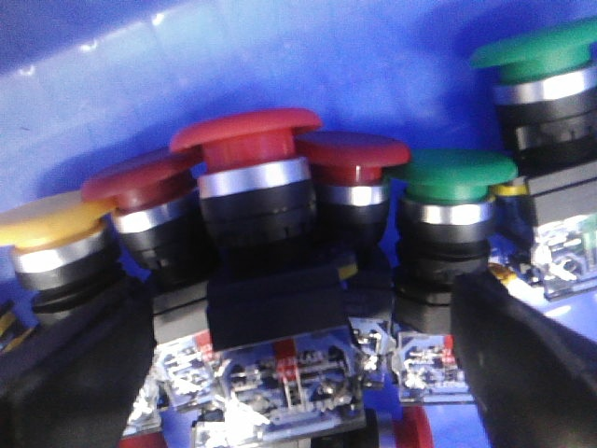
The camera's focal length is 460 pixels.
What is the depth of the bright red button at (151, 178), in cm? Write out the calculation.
Physical span ≈ 3.2 cm
Edges: (87, 200), (198, 163)
Apparent span = √((198 - 87)² + (200 - 163)²) = 117 px
Depth = focal length × physical span / apparent span = 460 × 3.2 / 117 = 12.6 cm
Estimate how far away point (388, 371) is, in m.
0.150
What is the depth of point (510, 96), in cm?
13.5
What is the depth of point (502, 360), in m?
0.088
